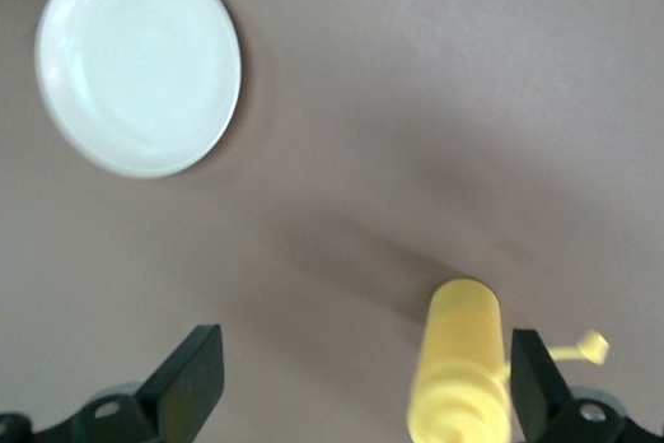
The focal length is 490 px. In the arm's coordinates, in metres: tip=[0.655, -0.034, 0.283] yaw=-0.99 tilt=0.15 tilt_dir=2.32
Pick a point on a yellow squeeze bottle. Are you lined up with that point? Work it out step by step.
Yellow squeeze bottle: pixel (458, 416)
Where the gripper would land: (435, 183)
Error right in the picture ≈ 0.026 m
Error up in the picture ≈ -0.108 m
Picture right, in the arm's axes = (cos(yaw), sin(yaw)) = (cos(-0.99), sin(-0.99)) = (0.549, -0.836)
Picture up, in the arm's axes = (-sin(yaw), cos(yaw)) = (0.836, 0.549)
Move = error right * picture right + error up * picture up = 0.026 * (0.549, -0.836) + (-0.108) * (0.836, 0.549) = (-0.076, -0.081) m
Target = tip + move = (0.655, -0.034) + (-0.076, -0.081) = (0.579, -0.115) m
Length of the move = sqrt((-0.076)^2 + (-0.081)^2) = 0.111 m
Lined up (within 0.02 m)? 0.111 >= 0.02, so no
